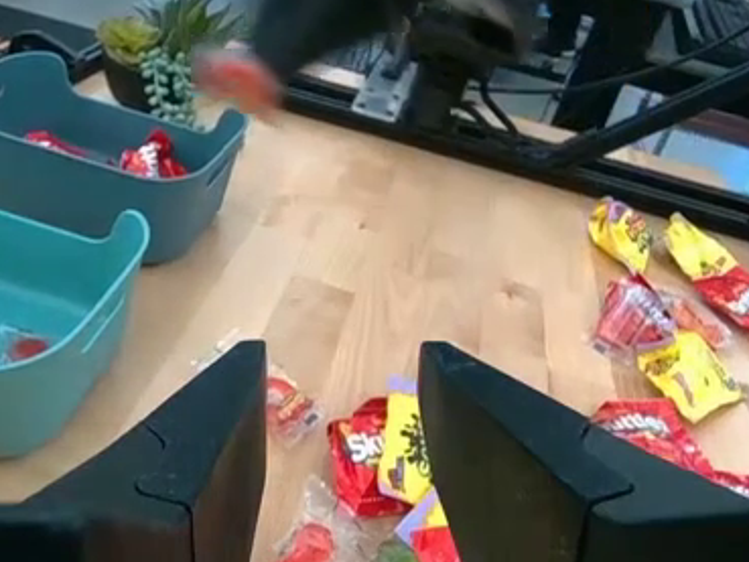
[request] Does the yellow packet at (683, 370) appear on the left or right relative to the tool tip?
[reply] right
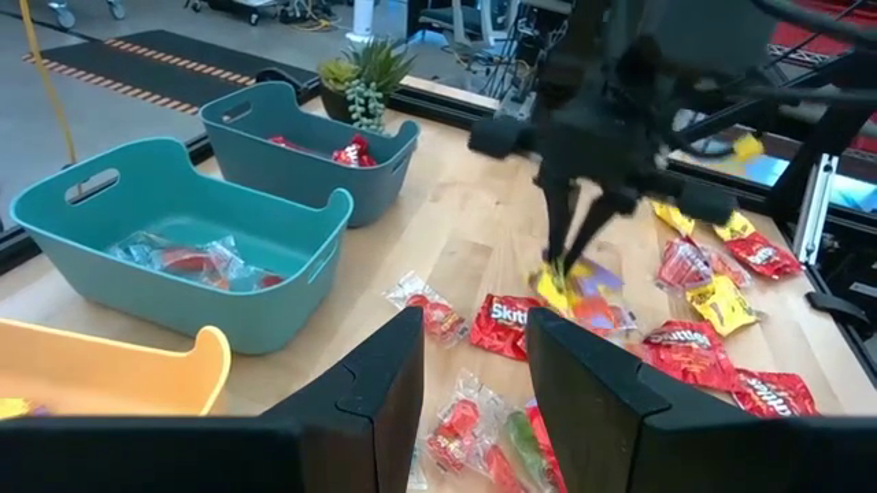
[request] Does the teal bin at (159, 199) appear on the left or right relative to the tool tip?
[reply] left
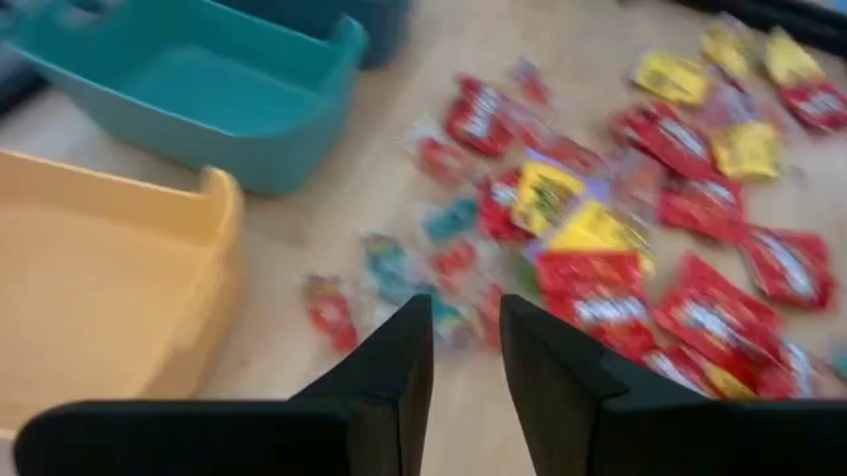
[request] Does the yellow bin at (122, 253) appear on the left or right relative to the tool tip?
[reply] left
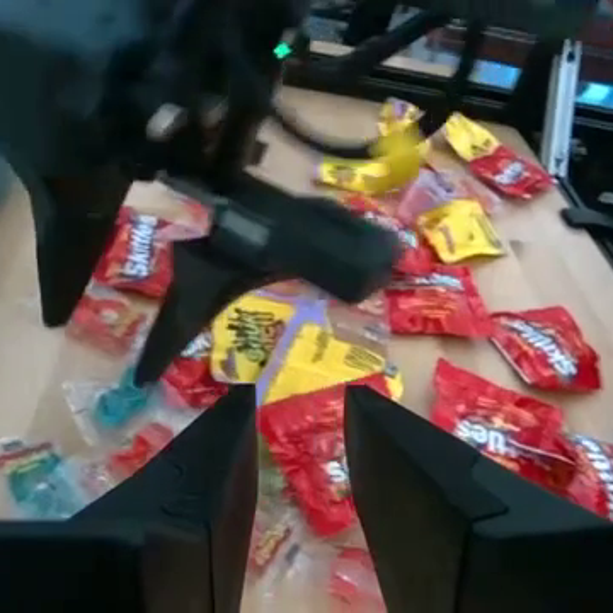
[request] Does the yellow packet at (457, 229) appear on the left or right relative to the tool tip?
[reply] right
